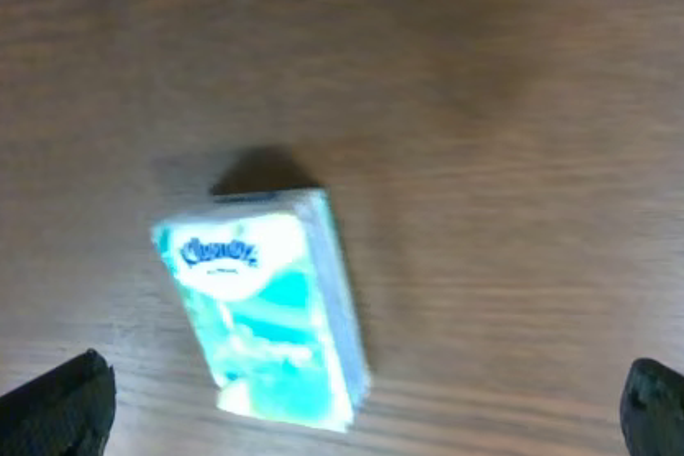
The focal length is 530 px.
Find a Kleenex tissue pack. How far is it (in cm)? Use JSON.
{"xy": [251, 253], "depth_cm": 15.2}
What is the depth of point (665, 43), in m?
0.121
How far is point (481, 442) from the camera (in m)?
0.183
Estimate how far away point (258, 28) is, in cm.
15.8
